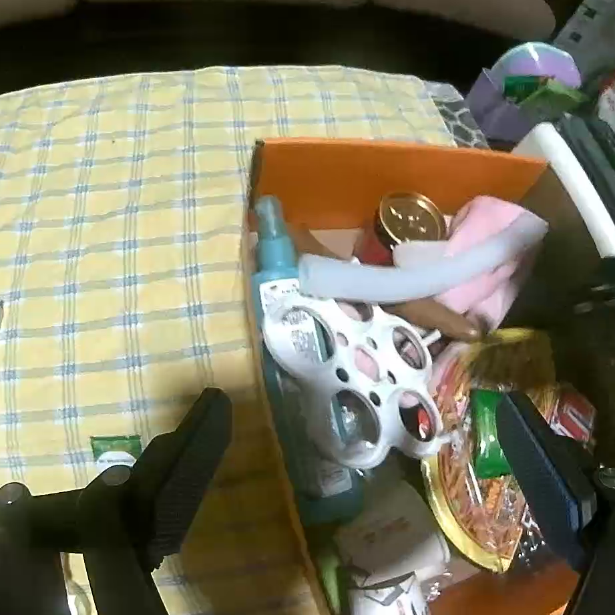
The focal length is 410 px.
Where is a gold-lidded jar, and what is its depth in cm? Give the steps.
Location: (411, 220)
Edges: (357, 244), (436, 206)
Apparent span = √((436 − 357)² + (244 − 206)²) = 88 px
Physical span ≈ 6.0 cm
Distance = focal length × physical span / apparent span = 410 × 6.0 / 88 = 28.0 cm
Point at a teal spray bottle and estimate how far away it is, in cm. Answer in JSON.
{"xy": [274, 265], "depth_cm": 20.3}
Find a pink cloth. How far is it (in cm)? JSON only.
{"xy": [480, 222], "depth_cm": 27.4}
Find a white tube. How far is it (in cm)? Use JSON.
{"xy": [408, 274], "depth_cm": 24.4}
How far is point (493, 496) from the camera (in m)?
0.21
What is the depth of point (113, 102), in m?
0.31
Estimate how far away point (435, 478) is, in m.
0.21
